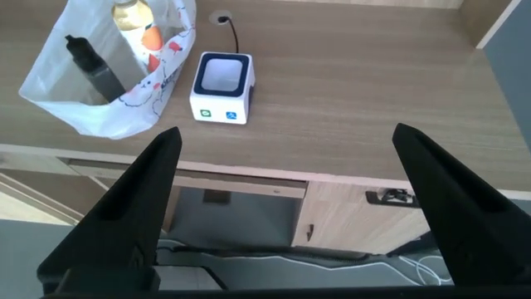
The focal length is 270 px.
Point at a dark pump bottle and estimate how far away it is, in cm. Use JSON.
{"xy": [93, 66], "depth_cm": 42.3}
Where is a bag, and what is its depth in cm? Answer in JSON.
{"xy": [58, 88], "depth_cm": 46.0}
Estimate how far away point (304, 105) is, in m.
0.493
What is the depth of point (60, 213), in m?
0.963
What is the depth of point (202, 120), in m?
0.473
